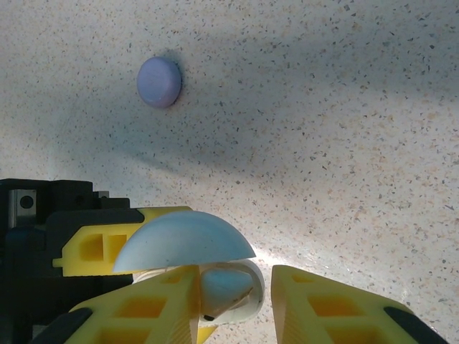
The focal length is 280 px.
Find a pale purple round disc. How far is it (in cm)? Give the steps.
Location: (158, 77)
Edges: (159, 56), (159, 107)
Size in the image = 107 - 56 = 51 px
Actual size ≈ 4.8 cm
Distance = focal length · actual size / size in the image = 280 · 4.8 / 51 = 26.4 cm
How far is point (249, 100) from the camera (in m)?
0.25
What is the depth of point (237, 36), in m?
0.25
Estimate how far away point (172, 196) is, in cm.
29.8
